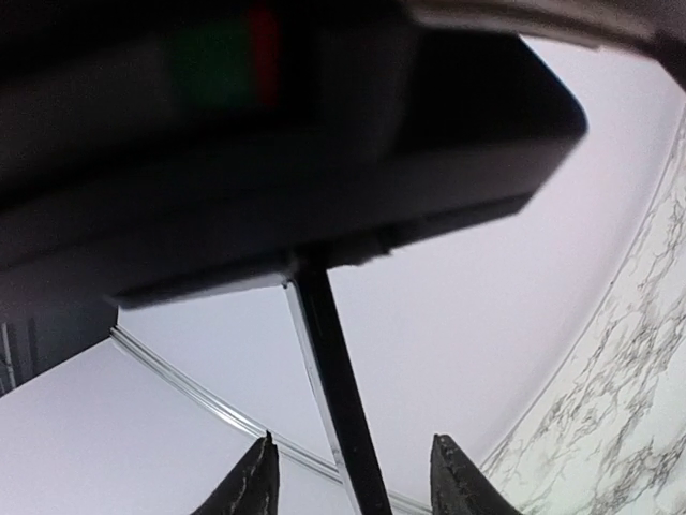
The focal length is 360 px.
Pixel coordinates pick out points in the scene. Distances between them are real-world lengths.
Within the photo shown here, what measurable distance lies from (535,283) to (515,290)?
0.038 m

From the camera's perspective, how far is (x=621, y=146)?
0.475 meters

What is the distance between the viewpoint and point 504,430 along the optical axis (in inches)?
24.80

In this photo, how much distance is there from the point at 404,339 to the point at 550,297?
0.905 ft

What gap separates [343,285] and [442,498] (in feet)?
1.928

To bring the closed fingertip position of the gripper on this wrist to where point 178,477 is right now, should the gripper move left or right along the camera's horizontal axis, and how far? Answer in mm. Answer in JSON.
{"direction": "left", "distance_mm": 345}

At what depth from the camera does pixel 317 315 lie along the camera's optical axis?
0.252 feet

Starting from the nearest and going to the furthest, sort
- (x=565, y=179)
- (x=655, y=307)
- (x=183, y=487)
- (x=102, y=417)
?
(x=655, y=307), (x=565, y=179), (x=183, y=487), (x=102, y=417)

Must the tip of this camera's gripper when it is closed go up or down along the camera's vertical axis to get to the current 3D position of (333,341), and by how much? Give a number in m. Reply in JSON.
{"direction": "up", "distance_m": 0.036}

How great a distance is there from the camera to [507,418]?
2.061 ft

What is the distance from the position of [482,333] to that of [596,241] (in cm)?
26.1

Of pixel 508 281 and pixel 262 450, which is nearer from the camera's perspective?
pixel 262 450

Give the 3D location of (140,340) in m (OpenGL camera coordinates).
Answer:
(-0.556, -0.201, -0.841)

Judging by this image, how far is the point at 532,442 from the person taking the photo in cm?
50.6

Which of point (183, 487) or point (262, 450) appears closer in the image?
point (262, 450)

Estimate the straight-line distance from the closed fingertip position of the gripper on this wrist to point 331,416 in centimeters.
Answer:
2.4

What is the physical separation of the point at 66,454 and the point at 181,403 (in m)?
0.318

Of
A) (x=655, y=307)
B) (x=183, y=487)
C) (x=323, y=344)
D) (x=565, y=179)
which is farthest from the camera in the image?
(x=183, y=487)

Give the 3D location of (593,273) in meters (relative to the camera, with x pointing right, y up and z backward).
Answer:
(0.424, -0.014, -0.534)

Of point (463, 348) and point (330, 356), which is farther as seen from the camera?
point (463, 348)

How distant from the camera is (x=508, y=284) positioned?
58.1 cm

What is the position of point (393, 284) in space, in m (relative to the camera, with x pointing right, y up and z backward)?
(0.078, -0.035, -0.636)

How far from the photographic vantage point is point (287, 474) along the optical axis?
725 mm

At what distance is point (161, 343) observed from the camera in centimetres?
82.5

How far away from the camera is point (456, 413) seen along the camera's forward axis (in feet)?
2.153

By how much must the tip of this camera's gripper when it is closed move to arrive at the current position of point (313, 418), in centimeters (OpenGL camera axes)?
(-8.1, -28.6, -65.6)

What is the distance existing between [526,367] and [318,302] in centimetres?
64.8
